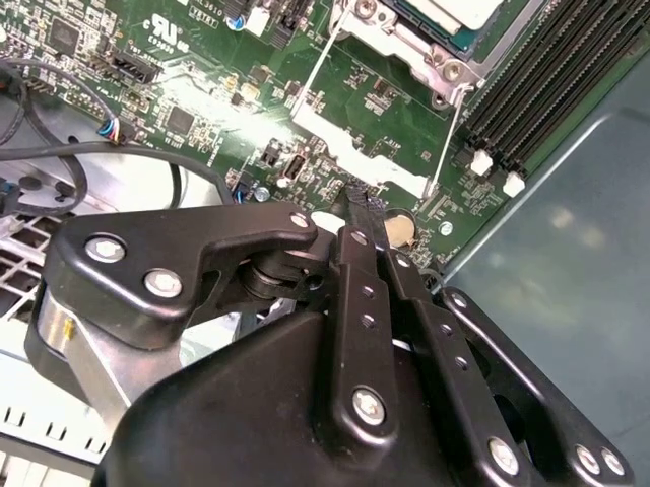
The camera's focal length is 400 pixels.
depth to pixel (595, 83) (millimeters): 178
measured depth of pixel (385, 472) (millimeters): 61
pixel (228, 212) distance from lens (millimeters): 102
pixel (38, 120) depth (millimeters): 193
